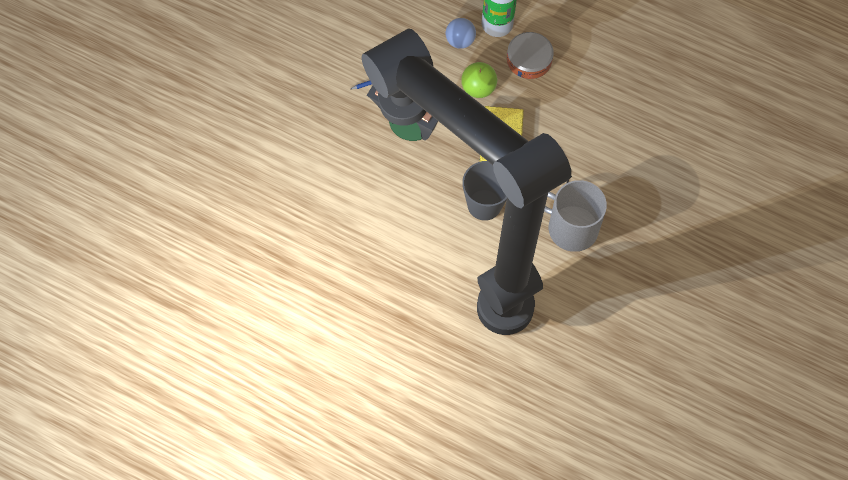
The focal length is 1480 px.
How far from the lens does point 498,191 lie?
103.62 inches

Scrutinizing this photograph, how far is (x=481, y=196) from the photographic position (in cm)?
264.4

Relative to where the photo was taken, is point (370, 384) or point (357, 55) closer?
point (370, 384)

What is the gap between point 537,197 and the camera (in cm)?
204.5

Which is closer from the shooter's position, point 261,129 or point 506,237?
point 506,237

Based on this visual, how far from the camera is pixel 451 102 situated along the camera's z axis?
212.4 centimetres

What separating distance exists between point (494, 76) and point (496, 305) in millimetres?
476

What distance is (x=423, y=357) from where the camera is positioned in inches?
99.49

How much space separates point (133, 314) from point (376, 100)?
22.57 inches

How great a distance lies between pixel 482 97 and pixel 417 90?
1.821 feet

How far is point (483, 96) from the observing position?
2699 millimetres

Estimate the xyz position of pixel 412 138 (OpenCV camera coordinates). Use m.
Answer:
(-0.021, -0.184, 2.688)

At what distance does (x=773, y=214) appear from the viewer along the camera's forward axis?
2.646 metres

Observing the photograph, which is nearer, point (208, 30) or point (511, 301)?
point (511, 301)

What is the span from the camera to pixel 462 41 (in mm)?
2727

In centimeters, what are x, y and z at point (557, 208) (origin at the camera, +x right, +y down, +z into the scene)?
(23.6, -5.6, 261.8)

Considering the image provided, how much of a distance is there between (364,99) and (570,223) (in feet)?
1.461
